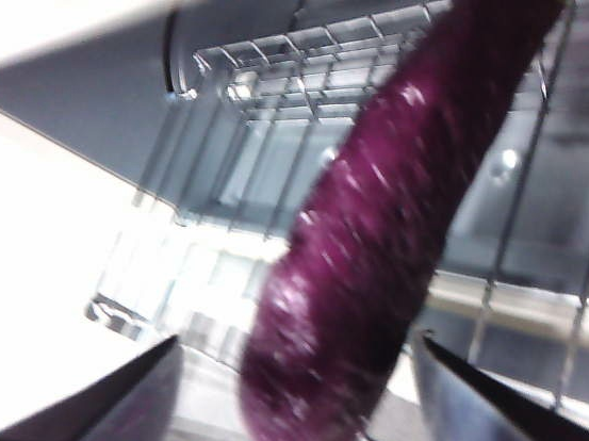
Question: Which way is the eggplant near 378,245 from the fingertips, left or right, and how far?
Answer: Right by 1.8 centimeters

